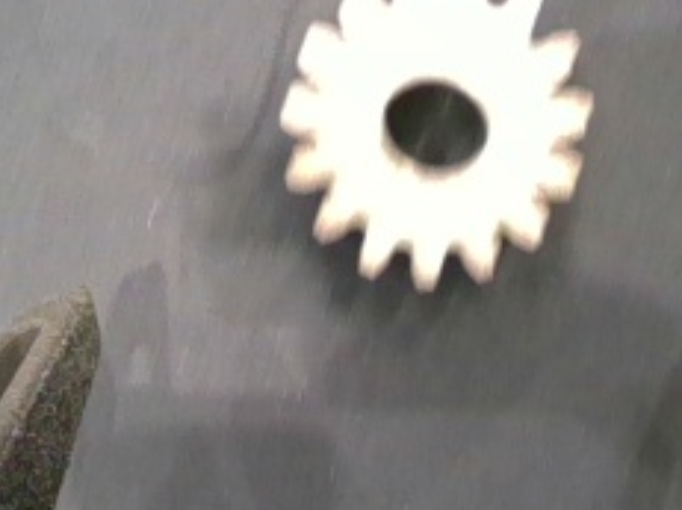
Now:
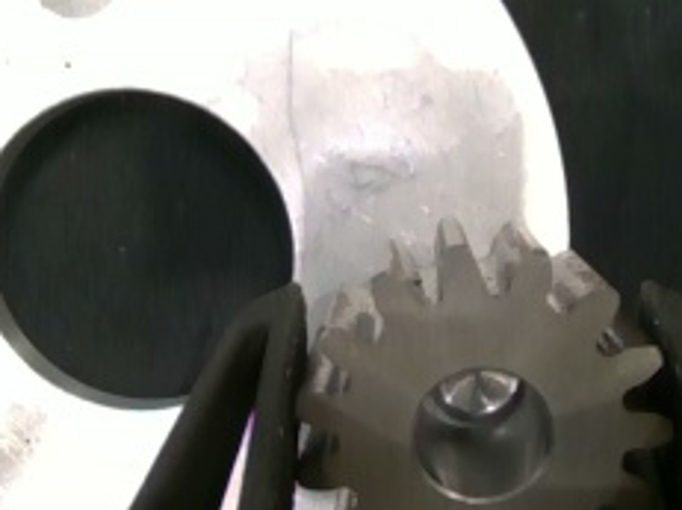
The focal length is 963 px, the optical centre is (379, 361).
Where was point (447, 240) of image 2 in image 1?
moved
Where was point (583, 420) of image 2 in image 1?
moved
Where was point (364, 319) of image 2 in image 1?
moved
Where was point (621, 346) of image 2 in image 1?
on the gripper
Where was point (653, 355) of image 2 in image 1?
on the gripper
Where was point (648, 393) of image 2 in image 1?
on the gripper
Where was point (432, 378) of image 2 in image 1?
moved
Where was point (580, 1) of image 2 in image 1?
out of view
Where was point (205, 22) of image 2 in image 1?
out of view
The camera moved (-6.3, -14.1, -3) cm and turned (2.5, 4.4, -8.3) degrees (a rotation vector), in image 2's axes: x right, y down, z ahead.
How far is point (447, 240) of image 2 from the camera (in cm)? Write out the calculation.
Same point in image 1: it moved, so can't triangulate
Depth by eye ≈ 10.3 cm
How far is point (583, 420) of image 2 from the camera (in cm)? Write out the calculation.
Same point in image 1: it moved, so can't triangulate
Depth by eye ≈ 10.2 cm
